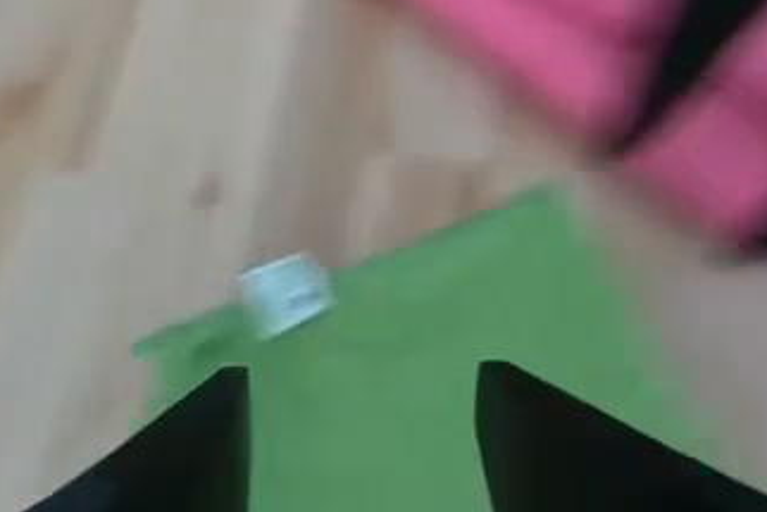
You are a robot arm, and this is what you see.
The small white tag seen at (289,294) has a width of 3.0 cm.
From the viewpoint of this photo, the small white tag seen at (289,294) is 26.6 cm away.
